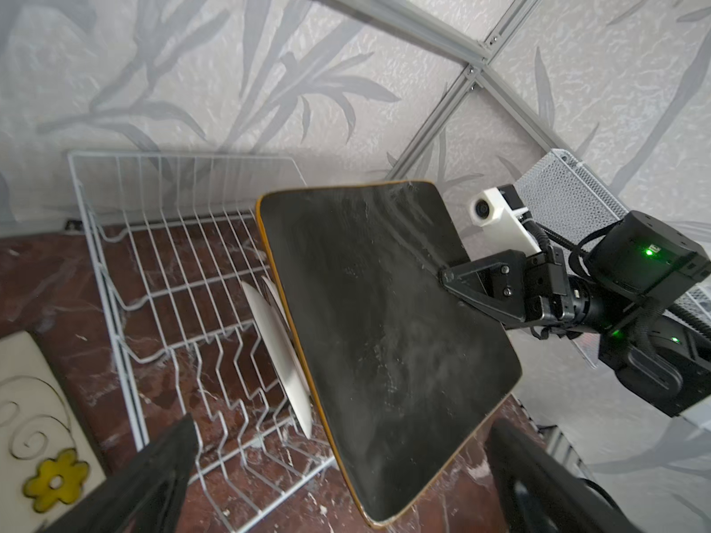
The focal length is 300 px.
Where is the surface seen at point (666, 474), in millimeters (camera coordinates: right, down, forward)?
(613, 385, 625)

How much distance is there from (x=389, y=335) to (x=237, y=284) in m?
0.366

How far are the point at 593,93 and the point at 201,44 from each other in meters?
0.684

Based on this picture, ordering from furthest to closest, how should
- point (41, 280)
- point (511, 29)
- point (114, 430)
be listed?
point (511, 29)
point (41, 280)
point (114, 430)

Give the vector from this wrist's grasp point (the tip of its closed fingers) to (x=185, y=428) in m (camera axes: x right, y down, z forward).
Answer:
(-0.046, -0.005, -0.007)

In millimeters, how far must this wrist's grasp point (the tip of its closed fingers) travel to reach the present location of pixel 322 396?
87

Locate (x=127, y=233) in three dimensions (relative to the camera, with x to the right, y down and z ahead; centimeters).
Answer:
(-36.3, -4.8, 45.6)

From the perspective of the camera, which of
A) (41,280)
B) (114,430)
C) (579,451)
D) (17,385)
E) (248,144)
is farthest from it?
(579,451)

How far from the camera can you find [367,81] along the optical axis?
581 millimetres

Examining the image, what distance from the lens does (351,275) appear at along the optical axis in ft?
0.726

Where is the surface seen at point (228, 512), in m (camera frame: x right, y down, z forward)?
(-0.153, 0.276, 0.351)

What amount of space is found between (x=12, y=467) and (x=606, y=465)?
100.3 cm

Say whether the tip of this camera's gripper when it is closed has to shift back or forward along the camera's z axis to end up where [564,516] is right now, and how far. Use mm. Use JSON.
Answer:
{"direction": "back", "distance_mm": 29}

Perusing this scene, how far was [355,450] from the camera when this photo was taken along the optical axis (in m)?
0.178

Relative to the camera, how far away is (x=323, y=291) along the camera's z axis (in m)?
0.202

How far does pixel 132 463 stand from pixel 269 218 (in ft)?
0.482

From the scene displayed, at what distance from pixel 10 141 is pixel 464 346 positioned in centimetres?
54.6

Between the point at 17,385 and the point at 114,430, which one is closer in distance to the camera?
the point at 17,385

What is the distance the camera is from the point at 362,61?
1.757 ft

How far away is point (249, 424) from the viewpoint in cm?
40.9

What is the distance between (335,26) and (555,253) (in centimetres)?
43.1

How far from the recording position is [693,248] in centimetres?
27.4

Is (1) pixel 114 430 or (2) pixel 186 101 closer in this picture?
(1) pixel 114 430

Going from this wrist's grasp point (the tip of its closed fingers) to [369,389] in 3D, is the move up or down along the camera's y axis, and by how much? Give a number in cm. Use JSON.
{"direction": "down", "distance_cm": 2.5}

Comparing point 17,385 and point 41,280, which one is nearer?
point 17,385

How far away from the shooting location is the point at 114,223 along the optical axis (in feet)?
1.504

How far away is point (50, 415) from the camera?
28.7 centimetres
